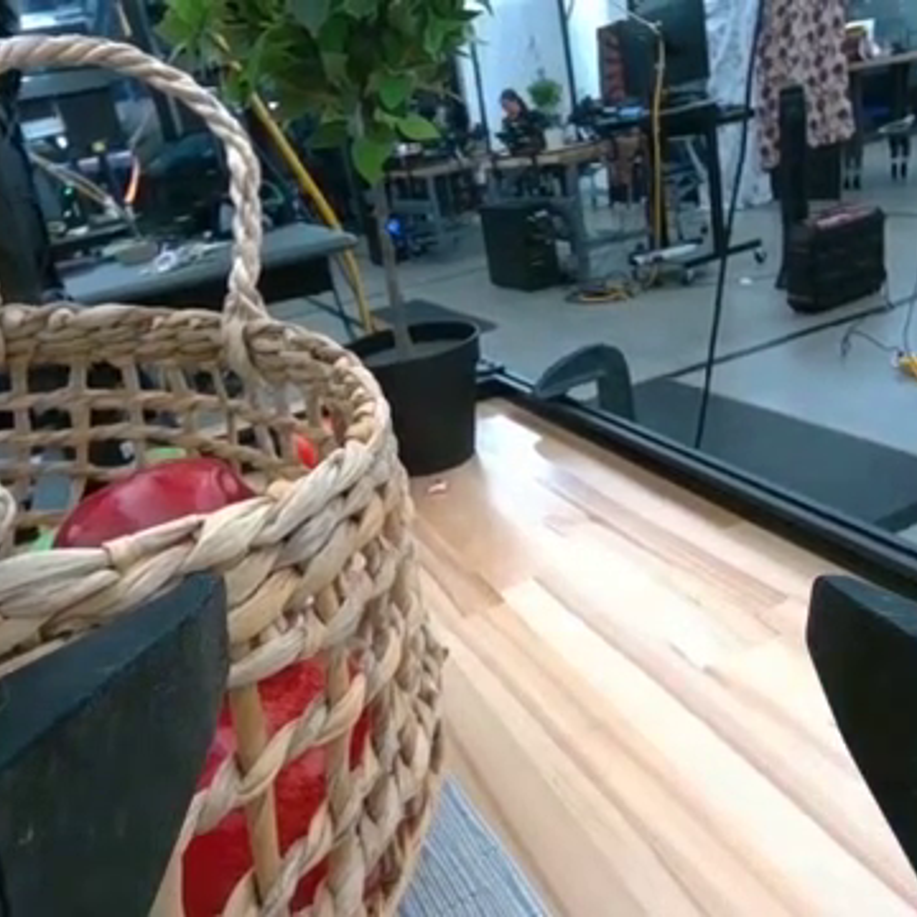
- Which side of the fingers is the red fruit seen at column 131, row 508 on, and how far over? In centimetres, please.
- Maybe 10.7 centimetres to the left.
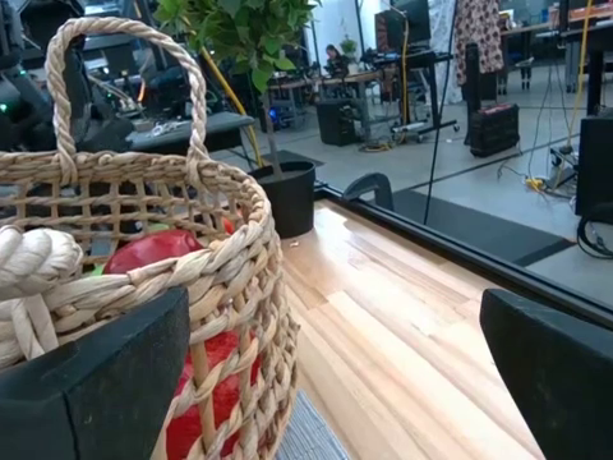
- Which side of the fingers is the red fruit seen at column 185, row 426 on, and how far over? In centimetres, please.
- Maybe 5.3 centimetres to the left.
